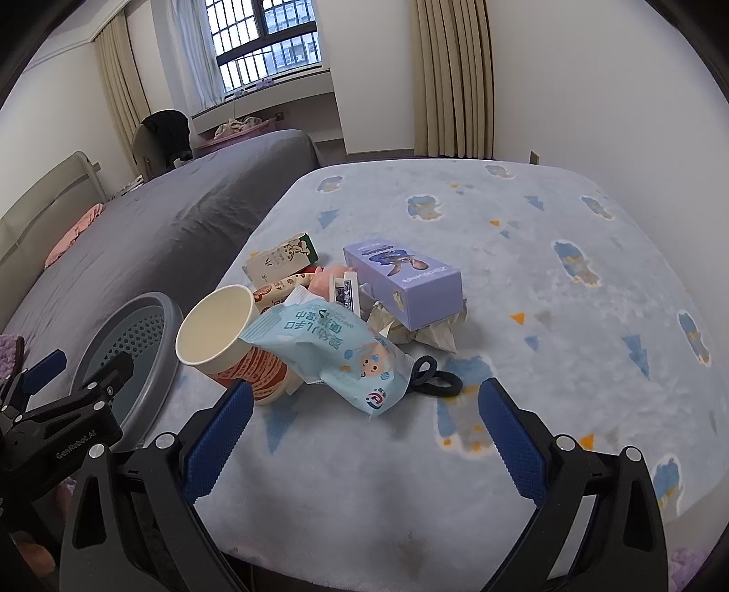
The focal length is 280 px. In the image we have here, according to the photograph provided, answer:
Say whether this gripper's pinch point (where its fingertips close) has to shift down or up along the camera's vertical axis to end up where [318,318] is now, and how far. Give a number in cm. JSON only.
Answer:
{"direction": "up", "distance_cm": 3.2}

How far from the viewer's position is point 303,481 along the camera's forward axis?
0.562 feet

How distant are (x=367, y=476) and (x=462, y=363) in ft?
0.39

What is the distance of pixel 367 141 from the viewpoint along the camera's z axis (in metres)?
1.78

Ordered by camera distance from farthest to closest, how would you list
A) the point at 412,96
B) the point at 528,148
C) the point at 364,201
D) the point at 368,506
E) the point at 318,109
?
the point at 318,109, the point at 412,96, the point at 528,148, the point at 364,201, the point at 368,506

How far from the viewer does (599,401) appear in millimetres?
167

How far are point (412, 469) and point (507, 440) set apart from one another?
0.11 metres

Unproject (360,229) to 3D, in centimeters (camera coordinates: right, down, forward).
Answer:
(-0.8, -11.2, 37.6)

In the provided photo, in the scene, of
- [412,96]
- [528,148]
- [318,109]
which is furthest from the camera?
[318,109]

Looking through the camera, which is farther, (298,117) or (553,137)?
(298,117)

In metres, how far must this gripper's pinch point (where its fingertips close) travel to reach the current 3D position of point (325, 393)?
0.10

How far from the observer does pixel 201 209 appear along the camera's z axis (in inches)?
22.44

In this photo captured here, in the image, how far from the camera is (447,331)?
0.690ft

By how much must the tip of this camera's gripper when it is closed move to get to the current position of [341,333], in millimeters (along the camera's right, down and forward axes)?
(-17, -22, 48)

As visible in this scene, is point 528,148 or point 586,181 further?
point 528,148

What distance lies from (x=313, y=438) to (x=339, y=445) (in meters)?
0.02

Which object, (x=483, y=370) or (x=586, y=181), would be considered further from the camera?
(x=586, y=181)

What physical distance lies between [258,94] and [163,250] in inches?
82.49

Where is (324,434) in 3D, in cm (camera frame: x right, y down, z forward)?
(-3.2, 9.3, 19.6)

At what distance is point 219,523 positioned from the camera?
0.481 ft

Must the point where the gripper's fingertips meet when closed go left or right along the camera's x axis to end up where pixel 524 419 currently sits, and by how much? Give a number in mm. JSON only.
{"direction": "right", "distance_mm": 51}

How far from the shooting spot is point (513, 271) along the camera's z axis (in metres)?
0.28

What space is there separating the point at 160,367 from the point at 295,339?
18.9 centimetres

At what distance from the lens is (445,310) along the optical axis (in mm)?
186

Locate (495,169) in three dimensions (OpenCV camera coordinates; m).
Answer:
(0.271, -0.298, 0.488)

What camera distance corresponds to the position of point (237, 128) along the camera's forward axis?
180.8 centimetres

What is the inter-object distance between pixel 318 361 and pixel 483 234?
0.916ft
